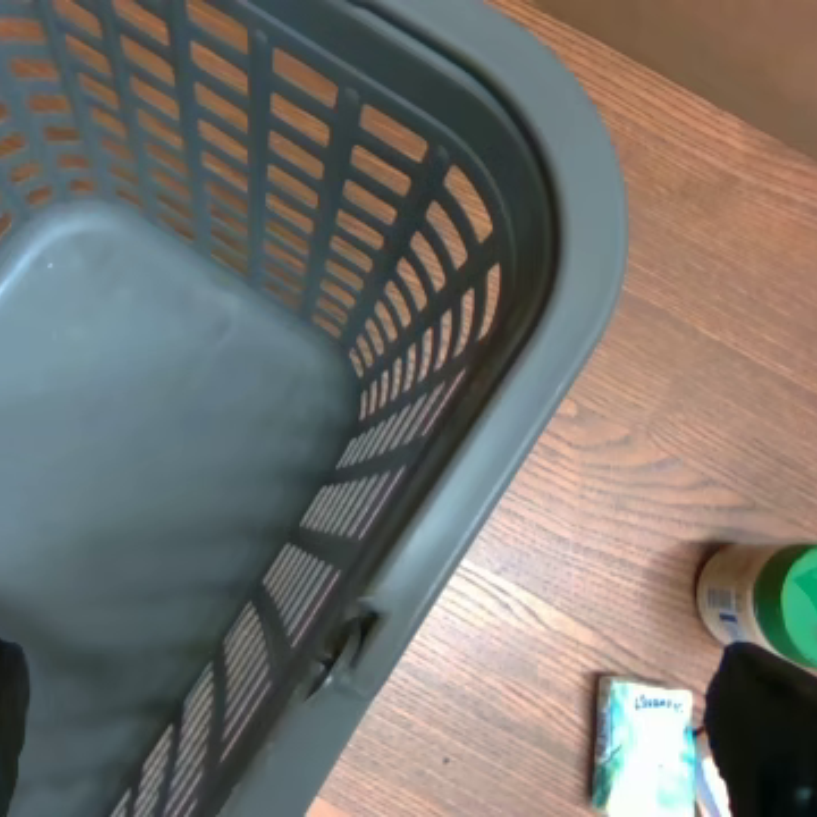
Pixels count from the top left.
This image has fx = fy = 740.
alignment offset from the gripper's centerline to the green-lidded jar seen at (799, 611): 9.1 inches to the right, then 7.5 inches down.
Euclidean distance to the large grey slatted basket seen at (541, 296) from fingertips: 4.8 inches.
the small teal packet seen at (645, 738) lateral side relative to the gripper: Right.
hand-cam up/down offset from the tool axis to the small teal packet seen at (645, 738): 10.9 inches down.
